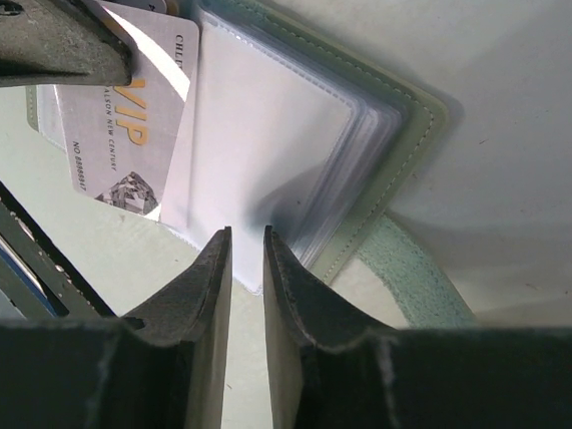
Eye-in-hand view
Q1. Which way, and how far, should the hand shift sideways to be centered on the white credit card located at (x=118, y=118)?
A1. I'd say 4.5 centimetres left.

Q2. how far ahead along the gripper direction is the white credit card located at (x=118, y=118)
A2. 3.5 centimetres along the approach axis.

